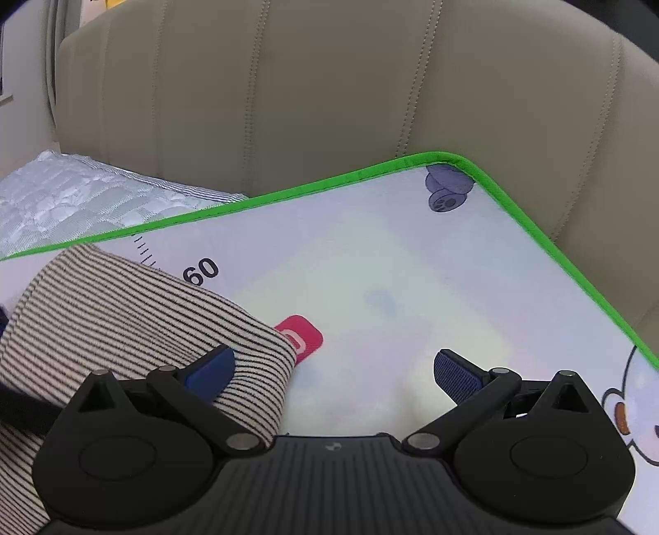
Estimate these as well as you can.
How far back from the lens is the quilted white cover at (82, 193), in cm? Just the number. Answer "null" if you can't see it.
33.4
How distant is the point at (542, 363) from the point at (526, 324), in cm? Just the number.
3.5
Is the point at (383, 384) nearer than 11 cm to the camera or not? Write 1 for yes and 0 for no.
0
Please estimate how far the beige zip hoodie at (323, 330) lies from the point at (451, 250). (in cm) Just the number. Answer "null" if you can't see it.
null
